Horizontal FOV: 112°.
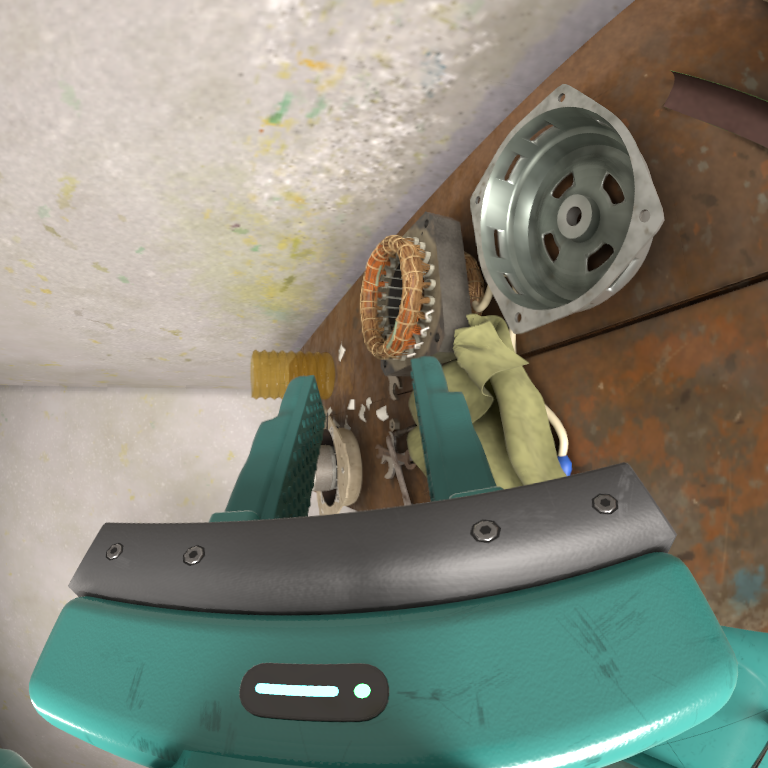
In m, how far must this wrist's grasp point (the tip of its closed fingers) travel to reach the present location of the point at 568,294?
0.142

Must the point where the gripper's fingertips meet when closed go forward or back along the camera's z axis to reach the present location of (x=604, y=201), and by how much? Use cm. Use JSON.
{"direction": "forward", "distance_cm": 2.5}

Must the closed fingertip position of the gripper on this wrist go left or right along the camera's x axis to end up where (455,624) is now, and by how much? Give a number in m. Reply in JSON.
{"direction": "right", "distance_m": 0.016}

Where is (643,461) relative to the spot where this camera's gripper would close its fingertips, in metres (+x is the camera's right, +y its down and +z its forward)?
(0.136, 0.037, 0.012)

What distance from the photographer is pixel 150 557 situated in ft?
0.197

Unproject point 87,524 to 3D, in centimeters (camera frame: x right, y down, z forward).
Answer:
(-139.7, 66.2, 140.6)

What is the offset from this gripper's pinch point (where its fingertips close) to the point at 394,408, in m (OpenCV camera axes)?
(0.019, 0.026, 0.291)

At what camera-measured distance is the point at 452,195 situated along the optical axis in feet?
1.086

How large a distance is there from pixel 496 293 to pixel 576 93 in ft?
0.419

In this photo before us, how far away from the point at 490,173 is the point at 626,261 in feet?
0.405

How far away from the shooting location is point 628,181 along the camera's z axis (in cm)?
16.2

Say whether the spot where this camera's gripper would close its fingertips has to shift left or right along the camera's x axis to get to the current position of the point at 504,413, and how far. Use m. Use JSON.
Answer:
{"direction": "right", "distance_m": 0.079}

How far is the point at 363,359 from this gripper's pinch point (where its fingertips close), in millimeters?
391

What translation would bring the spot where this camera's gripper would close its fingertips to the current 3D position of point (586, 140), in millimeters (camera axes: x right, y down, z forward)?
(126, -146, 28)

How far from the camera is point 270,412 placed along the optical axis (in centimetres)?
185.6

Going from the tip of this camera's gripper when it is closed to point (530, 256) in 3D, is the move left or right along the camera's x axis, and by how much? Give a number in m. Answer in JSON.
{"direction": "right", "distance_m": 0.104}

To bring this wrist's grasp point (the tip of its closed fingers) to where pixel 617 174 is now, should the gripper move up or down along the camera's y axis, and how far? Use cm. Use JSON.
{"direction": "up", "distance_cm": 11.6}

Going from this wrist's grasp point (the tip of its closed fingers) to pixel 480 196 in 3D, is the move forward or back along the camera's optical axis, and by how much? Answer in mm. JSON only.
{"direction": "forward", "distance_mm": 82}

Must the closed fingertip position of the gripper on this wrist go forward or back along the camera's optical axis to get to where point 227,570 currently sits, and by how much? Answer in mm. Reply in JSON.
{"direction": "back", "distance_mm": 96}

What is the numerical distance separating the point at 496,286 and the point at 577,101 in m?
0.120
